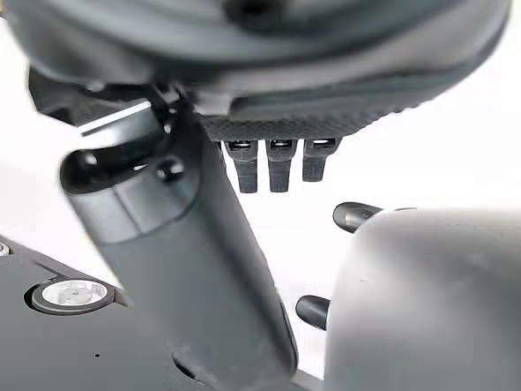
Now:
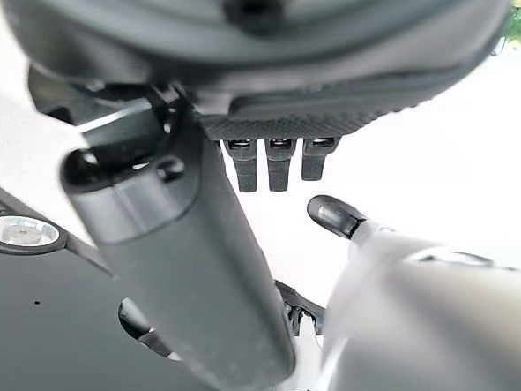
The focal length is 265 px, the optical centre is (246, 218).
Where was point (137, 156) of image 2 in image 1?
on the gripper
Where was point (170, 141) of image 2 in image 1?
on the gripper
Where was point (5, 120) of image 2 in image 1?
[50, 197]
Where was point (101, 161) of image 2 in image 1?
on the gripper
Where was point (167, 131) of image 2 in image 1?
on the gripper
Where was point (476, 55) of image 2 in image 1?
on the gripper
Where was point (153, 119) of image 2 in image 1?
on the gripper
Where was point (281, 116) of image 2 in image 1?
on the gripper
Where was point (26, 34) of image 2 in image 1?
on the gripper
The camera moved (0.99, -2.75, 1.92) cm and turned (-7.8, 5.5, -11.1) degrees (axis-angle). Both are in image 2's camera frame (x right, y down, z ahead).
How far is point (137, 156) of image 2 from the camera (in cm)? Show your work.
In image 1: it moves with the camera, so can't triangulate
Depth ≈ 7.0 cm
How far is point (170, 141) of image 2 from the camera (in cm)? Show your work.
In image 1: it moves with the camera, so can't triangulate
Depth ≈ 6.3 cm
